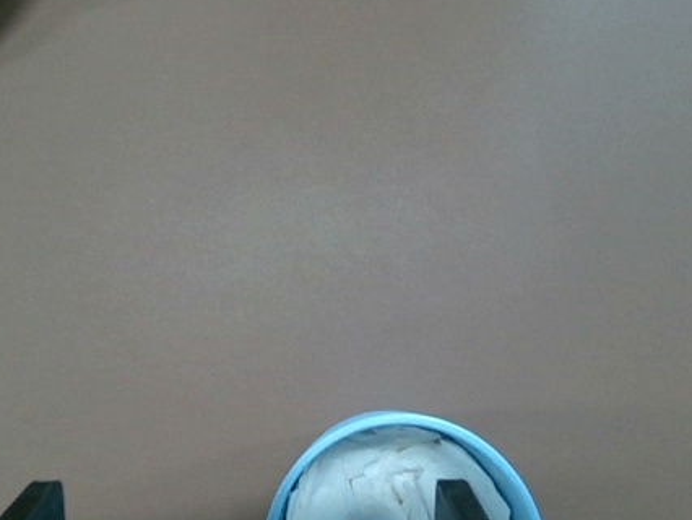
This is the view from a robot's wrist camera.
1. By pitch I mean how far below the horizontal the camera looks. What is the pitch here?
81 deg
